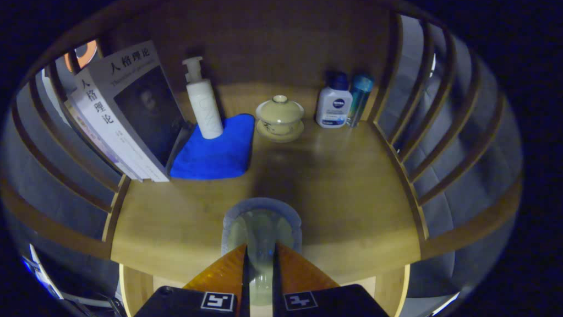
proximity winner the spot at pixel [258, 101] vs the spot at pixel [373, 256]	The spot at pixel [373, 256].
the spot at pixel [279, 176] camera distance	27.6cm.
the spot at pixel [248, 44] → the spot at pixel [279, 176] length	25.6cm.
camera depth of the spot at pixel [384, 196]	25.0cm.
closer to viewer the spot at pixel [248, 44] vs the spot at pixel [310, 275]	The spot at pixel [310, 275].
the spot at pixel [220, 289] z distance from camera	6.0cm.
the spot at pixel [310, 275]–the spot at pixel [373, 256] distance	17.2cm.
